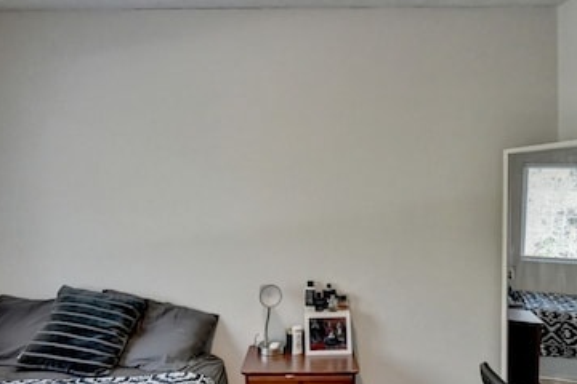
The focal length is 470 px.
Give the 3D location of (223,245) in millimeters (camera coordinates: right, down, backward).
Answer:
(-396, 325, -2823)

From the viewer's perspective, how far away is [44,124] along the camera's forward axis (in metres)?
2.83

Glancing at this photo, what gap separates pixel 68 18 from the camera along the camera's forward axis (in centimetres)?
285

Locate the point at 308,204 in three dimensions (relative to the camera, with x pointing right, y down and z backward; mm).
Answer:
(117, 73, -2841)

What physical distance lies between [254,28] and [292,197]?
1061 mm

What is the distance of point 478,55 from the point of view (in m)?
2.89

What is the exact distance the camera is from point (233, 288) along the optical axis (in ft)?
9.24

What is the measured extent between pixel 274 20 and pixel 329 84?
513mm

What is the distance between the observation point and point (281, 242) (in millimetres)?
2832

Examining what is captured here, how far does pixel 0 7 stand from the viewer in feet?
9.17

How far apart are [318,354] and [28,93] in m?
2.34

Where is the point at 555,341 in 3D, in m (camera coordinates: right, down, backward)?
(1.43, 0.80, -2.56)

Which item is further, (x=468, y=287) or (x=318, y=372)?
(x=468, y=287)

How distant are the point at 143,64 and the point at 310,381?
2.06m

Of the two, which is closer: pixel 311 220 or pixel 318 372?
pixel 318 372

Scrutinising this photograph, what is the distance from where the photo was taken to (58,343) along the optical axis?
93.5 inches

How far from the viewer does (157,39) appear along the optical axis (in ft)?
9.37

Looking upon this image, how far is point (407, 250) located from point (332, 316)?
607 millimetres

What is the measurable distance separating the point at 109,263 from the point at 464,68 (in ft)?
8.04

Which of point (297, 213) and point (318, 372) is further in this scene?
point (297, 213)

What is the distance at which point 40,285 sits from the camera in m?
2.80
